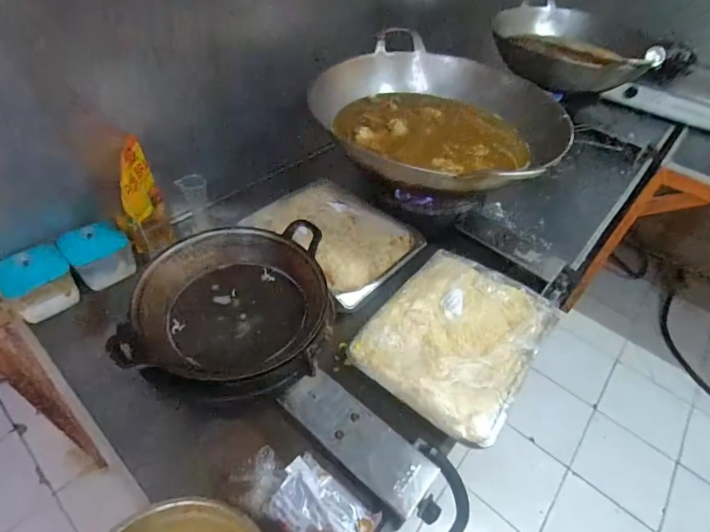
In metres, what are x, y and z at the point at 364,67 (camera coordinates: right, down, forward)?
(0.022, -0.455, 0.920)

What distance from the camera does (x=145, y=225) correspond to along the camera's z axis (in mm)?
806

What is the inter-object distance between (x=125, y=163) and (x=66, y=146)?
0.093 metres

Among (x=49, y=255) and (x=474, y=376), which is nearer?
(x=474, y=376)

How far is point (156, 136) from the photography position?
830 millimetres

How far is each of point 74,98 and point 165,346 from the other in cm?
45.9

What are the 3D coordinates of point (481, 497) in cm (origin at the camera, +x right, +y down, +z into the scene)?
(43.5, 79.4, 137.7)

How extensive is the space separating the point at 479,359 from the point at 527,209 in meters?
0.583

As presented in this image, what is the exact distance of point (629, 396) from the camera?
1.610 meters

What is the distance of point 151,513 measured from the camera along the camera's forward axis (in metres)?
0.498

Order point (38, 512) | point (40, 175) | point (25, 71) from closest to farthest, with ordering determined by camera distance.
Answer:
point (25, 71) → point (40, 175) → point (38, 512)

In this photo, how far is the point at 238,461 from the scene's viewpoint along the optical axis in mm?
604

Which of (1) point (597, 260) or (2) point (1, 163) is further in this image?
(1) point (597, 260)

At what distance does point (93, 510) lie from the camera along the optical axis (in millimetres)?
1239

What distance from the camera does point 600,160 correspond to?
1240 mm

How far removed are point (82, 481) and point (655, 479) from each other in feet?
6.373

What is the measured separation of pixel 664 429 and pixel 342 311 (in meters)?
1.526

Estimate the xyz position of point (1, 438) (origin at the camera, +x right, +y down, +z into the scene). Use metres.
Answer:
(-1.194, 0.582, 1.358)

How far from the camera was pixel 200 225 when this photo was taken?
3.049ft

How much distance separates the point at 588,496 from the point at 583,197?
41.70 inches

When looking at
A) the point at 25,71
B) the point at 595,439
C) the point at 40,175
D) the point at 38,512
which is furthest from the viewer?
the point at 595,439

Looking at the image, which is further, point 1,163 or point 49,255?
point 49,255

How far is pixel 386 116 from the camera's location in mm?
944
